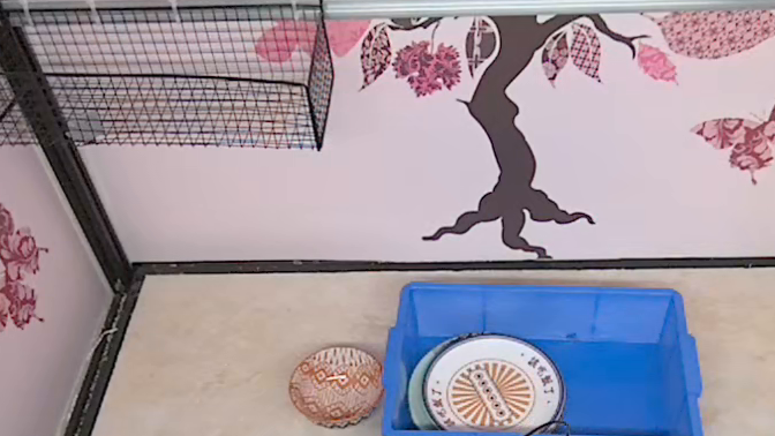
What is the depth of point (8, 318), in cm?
100.1
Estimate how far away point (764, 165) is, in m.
1.170
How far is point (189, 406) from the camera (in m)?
1.080
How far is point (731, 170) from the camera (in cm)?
116.9
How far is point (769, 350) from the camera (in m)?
1.138
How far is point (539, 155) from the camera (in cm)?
115.0
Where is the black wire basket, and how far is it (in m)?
(42, 77), 0.993 m
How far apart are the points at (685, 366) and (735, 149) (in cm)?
34.7
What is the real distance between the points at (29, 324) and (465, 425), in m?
0.559
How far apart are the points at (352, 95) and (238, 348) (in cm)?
37.0
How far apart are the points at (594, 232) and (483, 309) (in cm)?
24.6
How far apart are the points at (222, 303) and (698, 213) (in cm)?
70.5
